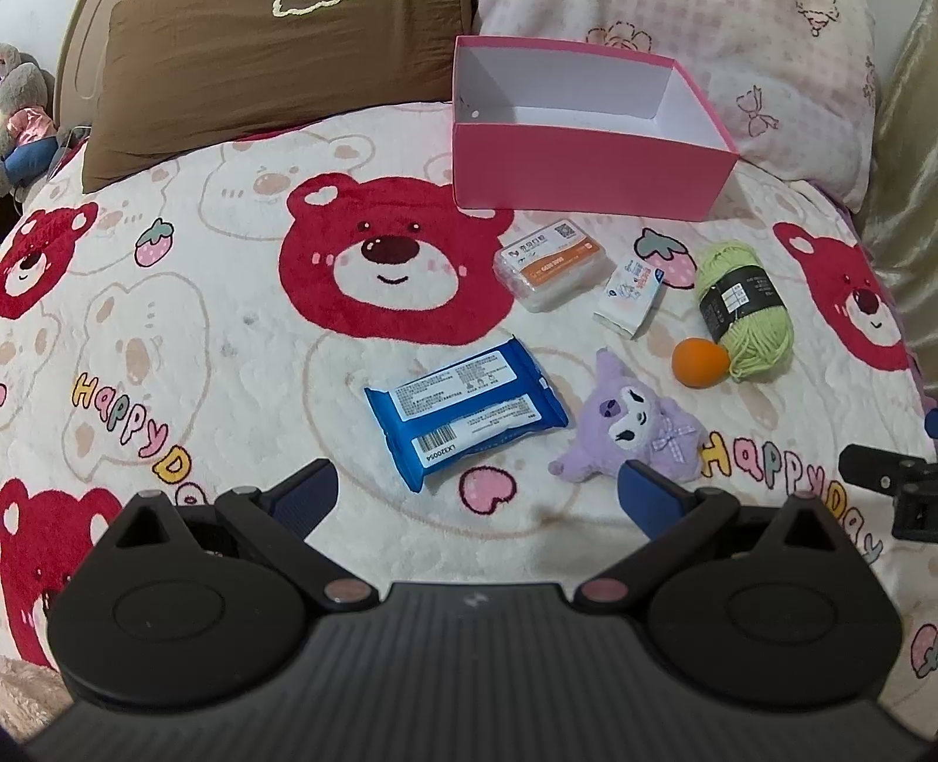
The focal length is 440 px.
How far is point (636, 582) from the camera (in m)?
0.06
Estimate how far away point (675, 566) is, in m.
0.06
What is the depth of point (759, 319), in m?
0.29
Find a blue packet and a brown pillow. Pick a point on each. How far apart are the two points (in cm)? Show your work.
Blue packet: at (493, 398), depth ≈ 30.5 cm
Brown pillow: at (193, 72), depth ≈ 40.8 cm
Offset across the image ≈ 58.0 cm
Depth offset = 40.8 - 30.5 = 10.3 cm
Straight-line distance = √(offset across the image² + depth offset²) = √(58.0² + 10.3²) = 58.9 cm
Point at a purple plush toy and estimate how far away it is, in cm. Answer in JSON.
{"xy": [623, 421], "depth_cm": 28.2}
